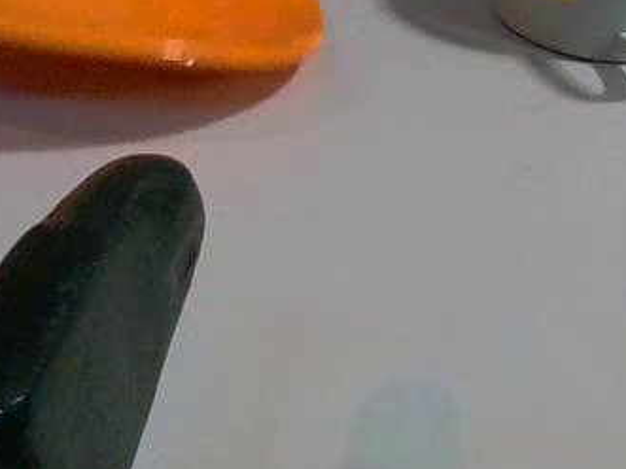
The scene depth at the spot at <371, 142> is 22 centimetres.
The spot at <0, 152> lies at roughly 20 centimetres from the camera.
Seen from the camera, the spot at <258, 6> lies at a depth of 27 centimetres.
Ranking the spot at <479, 422> and the spot at <288, 21> by depth, the farther comes out as the spot at <288, 21>.
